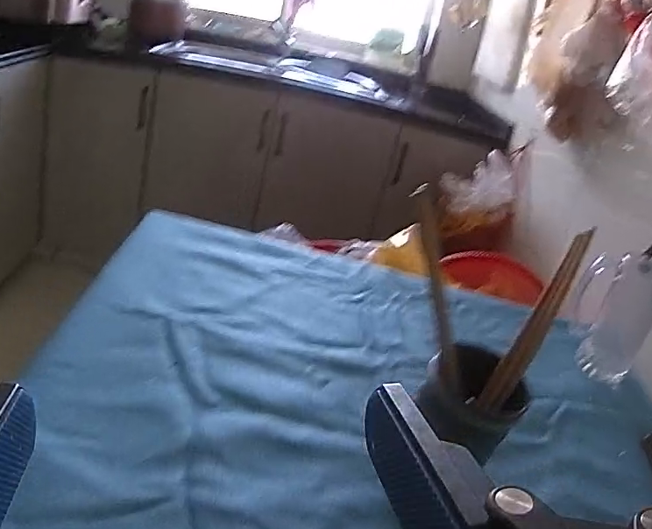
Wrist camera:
[request] depth from camera for point [171, 322]
[reply] 48.9 centimeters
[request] Measure how far point [583, 342] and point [171, 322] are from each other.
[reply] 52.9 centimeters
[request] Not the pixel distance, the real one: how far is point [275, 115] from point [410, 186]?
[reply] 46.1 centimeters
[request] Point [583, 342] and point [527, 426]: which of them is farther from the lens?
[reply] point [583, 342]
[request] Could you estimate how far point [243, 64] is from the camera?
[reply] 156.5 centimeters
[request] Which lies at the greater depth: point [414, 521] or point [275, 115]?
[reply] point [275, 115]
[request] What's the distance to point [410, 186] from the camera position?
[reply] 163.7 centimeters
